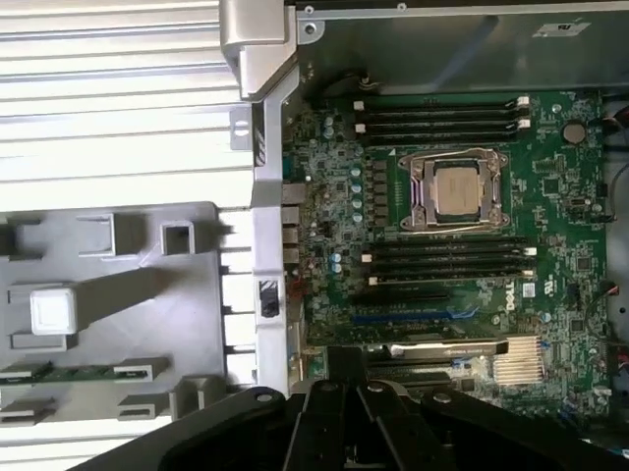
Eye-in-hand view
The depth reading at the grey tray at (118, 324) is 37.2 cm.
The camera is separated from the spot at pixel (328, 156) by 35.7 cm.
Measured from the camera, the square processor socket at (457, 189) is 35.1 cm away.
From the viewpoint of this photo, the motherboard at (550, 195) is 35.6 cm away.
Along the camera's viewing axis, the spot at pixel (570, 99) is 35.6 cm out.
